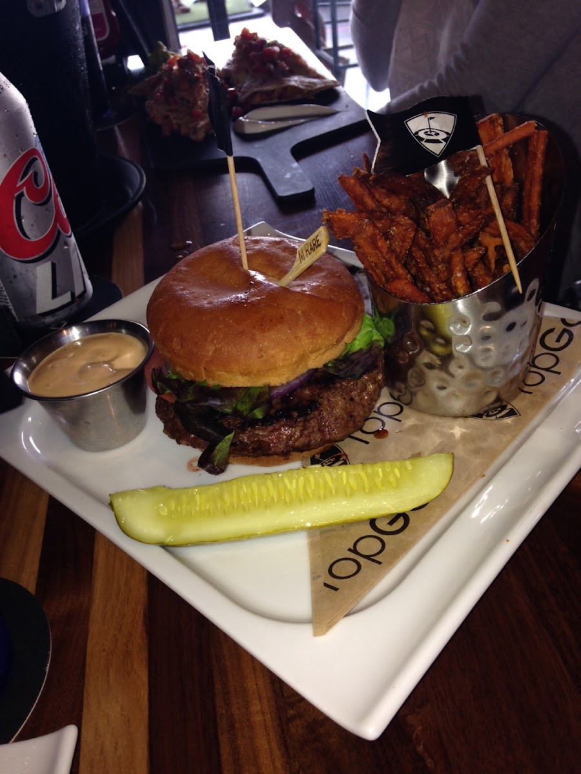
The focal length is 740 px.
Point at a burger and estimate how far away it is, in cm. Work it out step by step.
Position in the image: (260, 355)
Endpoints: (148, 310), (376, 398)
Span in the image = sqrt((376 - 148)**2 + (398 - 310)**2) = 244 px
True span ~ 11.0 cm
Distance from the camera = focal length * true span / span in the image = 740 * 11.0 / 244 = 33.4 cm
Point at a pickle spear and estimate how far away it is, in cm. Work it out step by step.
Position in the image: (279, 500)
Endpoints: (117, 521), (449, 479)
Span in the image = sqrt((449 - 117)**2 + (521 - 479)**2) = 335 px
True span ~ 13.5 cm
Distance from the camera = focal length * true span / span in the image = 740 * 13.5 / 335 = 29.8 cm
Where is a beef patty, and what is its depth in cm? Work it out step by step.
Position in the image: (295, 416)
Endpoints: (174, 440), (377, 396)
Span in the image = sqrt((377 - 174)**2 + (440 - 396)**2) = 208 px
True span ~ 9.3 cm
Distance from the camera = focal length * true span / span in the image = 740 * 9.3 / 208 = 33.1 cm
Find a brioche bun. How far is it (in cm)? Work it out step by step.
Position in the image: (252, 313)
Endpoints: (147, 320), (363, 307)
Span in the image = sqrt((363 - 147)**2 + (320 - 307)**2) = 216 px
True span ~ 9.6 cm
Distance from the camera = focal length * true span / span in the image = 740 * 9.6 / 216 = 32.9 cm
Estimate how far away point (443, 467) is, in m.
0.303
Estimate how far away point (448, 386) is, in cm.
33.1
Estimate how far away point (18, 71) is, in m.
0.430
